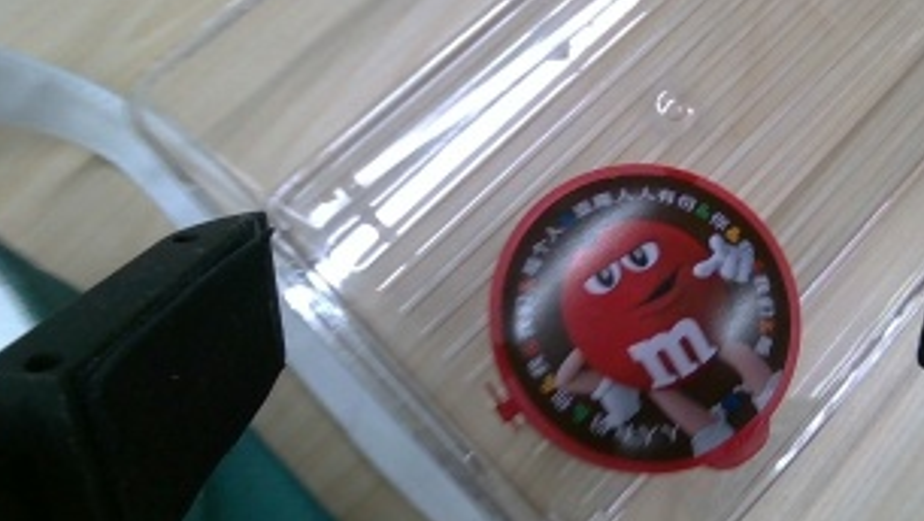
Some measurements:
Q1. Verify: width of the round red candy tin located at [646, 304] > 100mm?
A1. No

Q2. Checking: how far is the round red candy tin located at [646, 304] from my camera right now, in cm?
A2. 13cm

